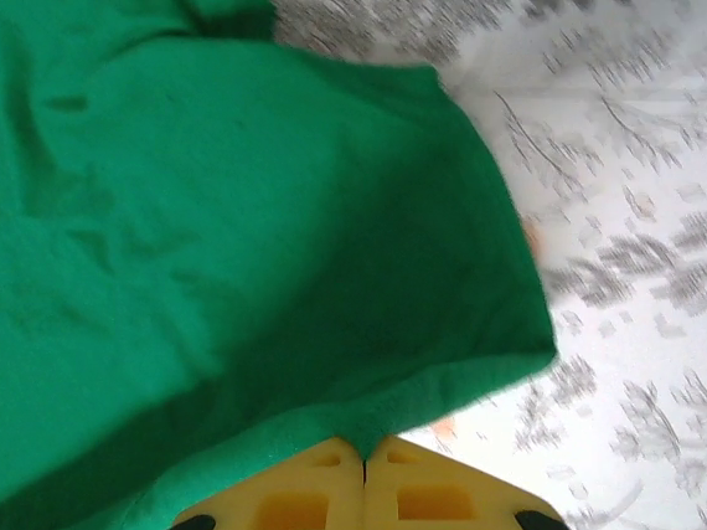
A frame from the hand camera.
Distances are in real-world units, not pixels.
the spot at (530,163)–the spot at (552,112) distance	0.9 inches
camera depth of the spot at (552,112)	7.9 inches
line length the spot at (164,153) to the spot at (114,480)	7.7 inches
Euclidean distance the spot at (3,40) to the spot at (686,287)	13.5 inches
the spot at (164,153) or the spot at (530,163) nearer camera	The spot at (530,163)
